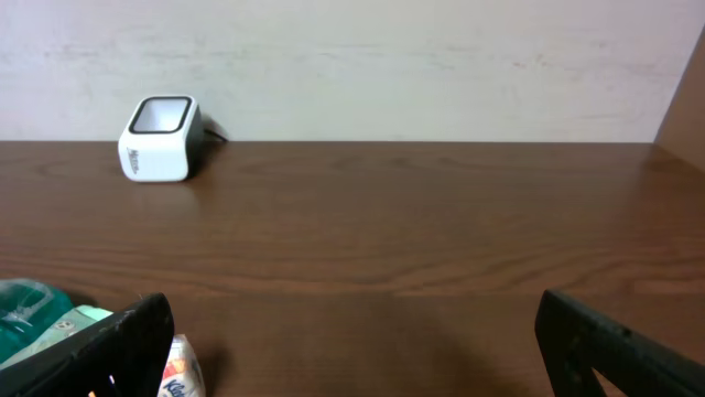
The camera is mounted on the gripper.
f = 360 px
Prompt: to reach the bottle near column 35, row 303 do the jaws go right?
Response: No

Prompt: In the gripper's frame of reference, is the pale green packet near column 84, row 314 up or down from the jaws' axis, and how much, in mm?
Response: Shift 108 mm down.

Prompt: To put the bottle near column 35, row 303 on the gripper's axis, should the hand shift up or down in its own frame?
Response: The gripper should go down.

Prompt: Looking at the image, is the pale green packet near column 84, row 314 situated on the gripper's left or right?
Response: Confirmed: left.

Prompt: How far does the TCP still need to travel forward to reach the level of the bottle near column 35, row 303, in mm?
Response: Around 137 mm to go.

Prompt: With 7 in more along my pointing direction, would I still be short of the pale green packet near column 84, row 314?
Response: No

